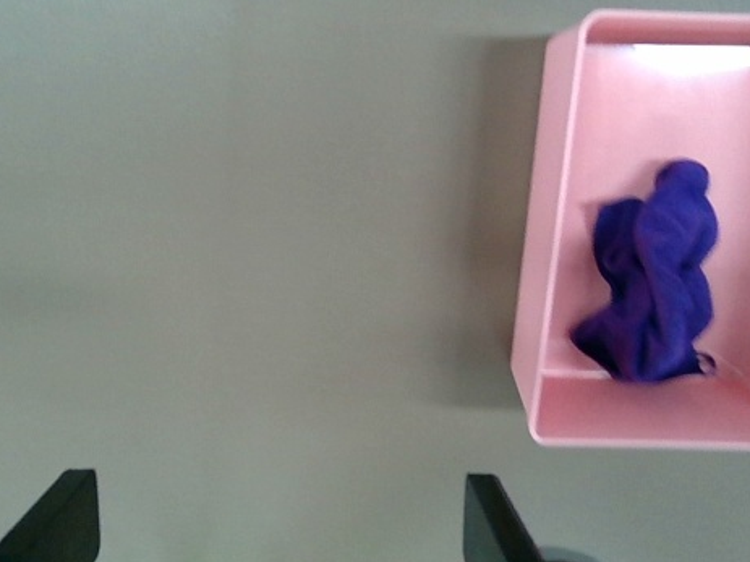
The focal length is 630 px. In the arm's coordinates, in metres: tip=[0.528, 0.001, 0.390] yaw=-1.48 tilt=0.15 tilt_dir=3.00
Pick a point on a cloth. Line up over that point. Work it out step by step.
Cloth: at (651, 245)
Spot straight below the gripper: (327, 210)
Error right in the picture ≈ 0.256 m
Error up in the picture ≈ -0.019 m
Picture right, in the arm's axes = (cos(yaw), sin(yaw)) = (cos(-1.48), sin(-1.48)) = (0.091, -0.996)
Picture up, in the arm's axes = (-sin(yaw), cos(yaw)) = (0.996, 0.091)
Move = error right × picture right + error up × picture up = 0.256 × (0.091, -0.996) + (-0.019) × (0.996, 0.091) = (0.004, -0.257) m
Target = tip + move = (0.528, 0.001) + (0.004, -0.257) = (0.532, -0.256) m
Distance to move = √(0.004² + (-0.257)²) = 0.257 m
Lined up before moving (within 0.02 m)? 0.257 ≥ 0.02, so no
